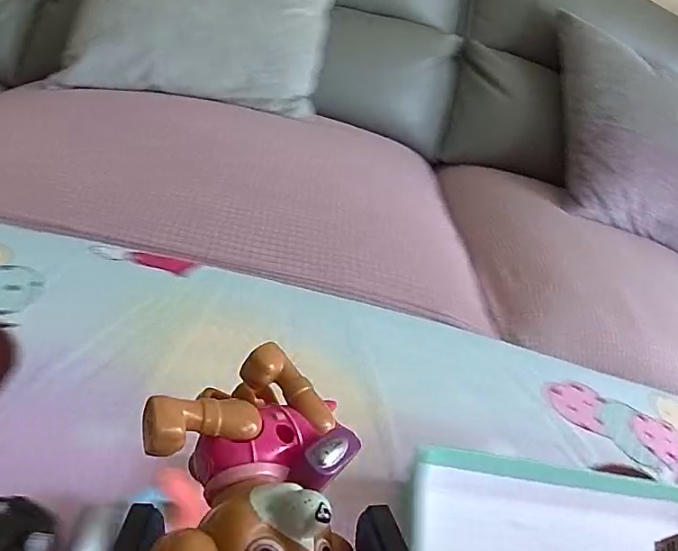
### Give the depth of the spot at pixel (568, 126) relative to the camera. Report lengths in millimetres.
877 millimetres

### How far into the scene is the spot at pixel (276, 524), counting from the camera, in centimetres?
9.6 centimetres

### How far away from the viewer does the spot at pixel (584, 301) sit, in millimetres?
565 millimetres

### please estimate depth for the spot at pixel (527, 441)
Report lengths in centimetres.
33.8 centimetres

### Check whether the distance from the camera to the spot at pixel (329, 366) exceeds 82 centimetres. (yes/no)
no

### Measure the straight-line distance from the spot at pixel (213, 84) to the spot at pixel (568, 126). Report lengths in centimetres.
58.1 centimetres

